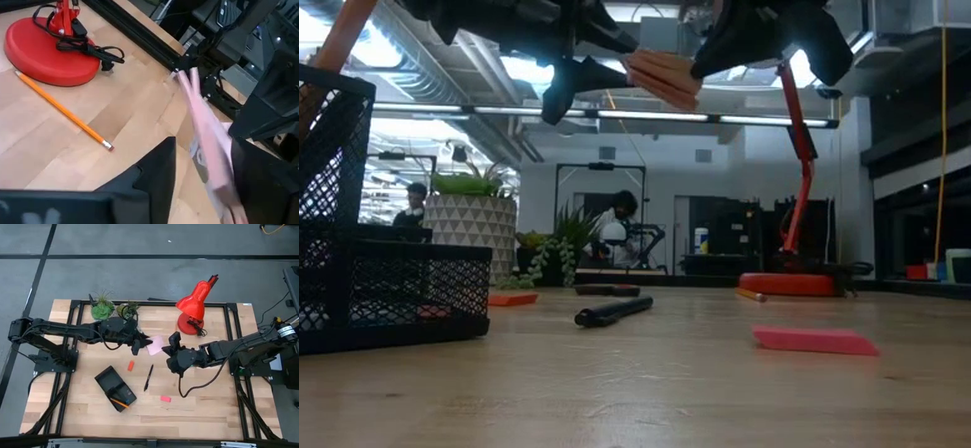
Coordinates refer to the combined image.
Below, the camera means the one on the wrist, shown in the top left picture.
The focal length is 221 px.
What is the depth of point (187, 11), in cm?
83.6
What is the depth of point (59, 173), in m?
0.283
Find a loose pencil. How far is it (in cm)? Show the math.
Location: (60, 107)
Endpoints: (16, 71), (112, 149)
Apparent size = √((112 − 16)² + (149 − 71)²) = 124 px
True size ≈ 18.7 cm
Distance from the camera = focal length × true size ÷ apparent size = 221 × 18.7 ÷ 124 = 33.3 cm
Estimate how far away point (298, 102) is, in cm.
16.5
